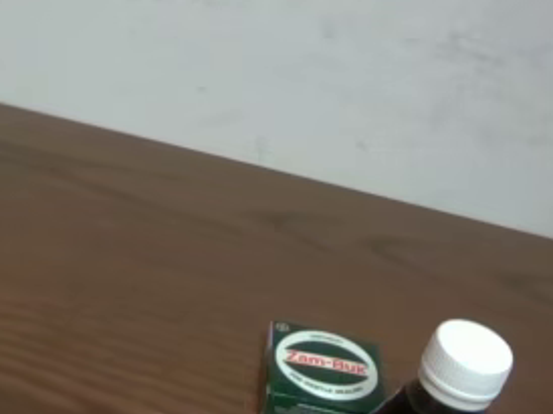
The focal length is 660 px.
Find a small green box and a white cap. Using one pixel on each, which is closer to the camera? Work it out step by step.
Small green box: at (325, 386), depth: about 33.5 cm
White cap: at (465, 372), depth: about 23.0 cm
Compare the depths: 23.0 < 33.5
Closer: white cap
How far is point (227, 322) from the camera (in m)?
0.409
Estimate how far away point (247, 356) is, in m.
0.386
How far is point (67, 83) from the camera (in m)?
0.611
